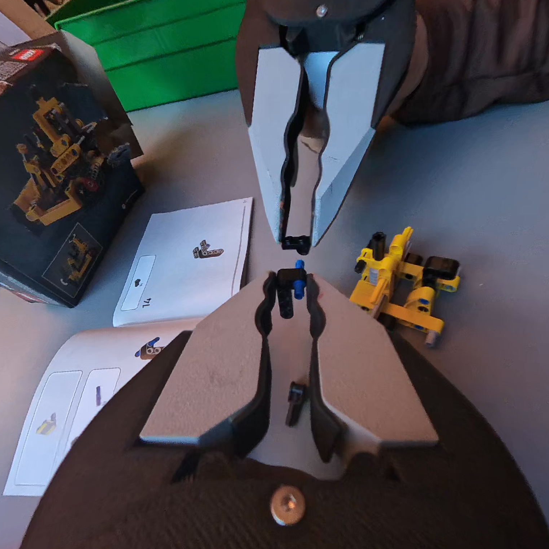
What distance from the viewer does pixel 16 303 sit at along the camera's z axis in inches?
10.70

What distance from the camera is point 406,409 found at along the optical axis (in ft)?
0.214

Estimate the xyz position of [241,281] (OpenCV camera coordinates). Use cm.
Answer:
(-2.4, 0.7, 21.7)

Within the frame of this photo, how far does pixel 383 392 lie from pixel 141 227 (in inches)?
10.96

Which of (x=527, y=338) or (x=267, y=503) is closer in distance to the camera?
(x=267, y=503)

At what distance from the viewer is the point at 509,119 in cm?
24.7

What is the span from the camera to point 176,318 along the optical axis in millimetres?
213

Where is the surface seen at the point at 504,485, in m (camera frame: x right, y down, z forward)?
(0.044, 0.041, 0.049)

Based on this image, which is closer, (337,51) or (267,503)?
(267,503)

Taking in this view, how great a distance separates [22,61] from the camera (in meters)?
0.216

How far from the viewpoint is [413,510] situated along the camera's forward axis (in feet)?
0.144

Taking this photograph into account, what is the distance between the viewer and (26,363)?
22.8 centimetres

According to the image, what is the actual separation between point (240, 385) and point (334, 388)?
0.025 metres

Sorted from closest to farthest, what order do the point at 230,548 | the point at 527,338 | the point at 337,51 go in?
the point at 230,548 → the point at 527,338 → the point at 337,51

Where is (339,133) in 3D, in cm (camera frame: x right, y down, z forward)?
(3.4, -7.0, 15.5)

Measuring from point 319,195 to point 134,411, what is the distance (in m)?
0.126

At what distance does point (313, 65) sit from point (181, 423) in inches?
7.81

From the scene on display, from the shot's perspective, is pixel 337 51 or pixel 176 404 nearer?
pixel 176 404

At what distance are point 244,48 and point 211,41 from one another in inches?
9.61

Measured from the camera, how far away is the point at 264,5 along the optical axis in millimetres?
168

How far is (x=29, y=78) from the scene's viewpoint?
212mm

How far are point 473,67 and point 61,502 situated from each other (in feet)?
1.117

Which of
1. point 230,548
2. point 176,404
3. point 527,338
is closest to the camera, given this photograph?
point 230,548
